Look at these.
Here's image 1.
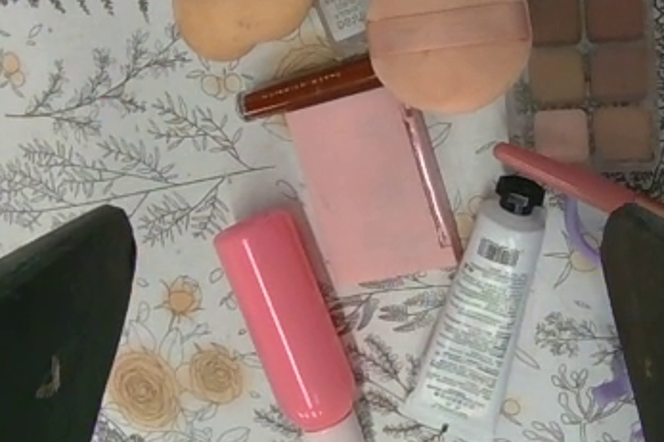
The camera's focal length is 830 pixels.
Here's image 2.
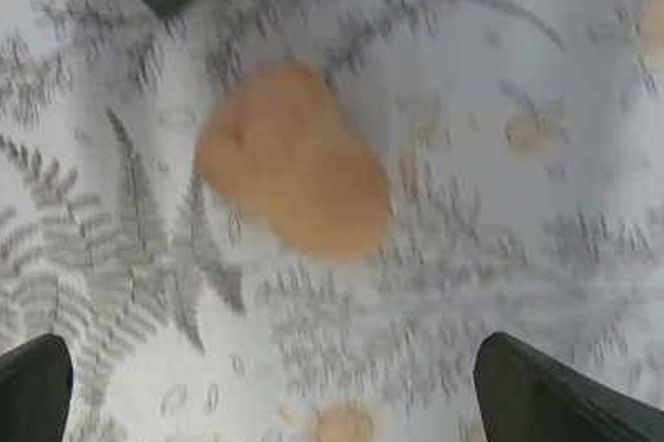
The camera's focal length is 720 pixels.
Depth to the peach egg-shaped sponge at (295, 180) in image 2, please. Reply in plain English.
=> I'd estimate 17.0 cm.
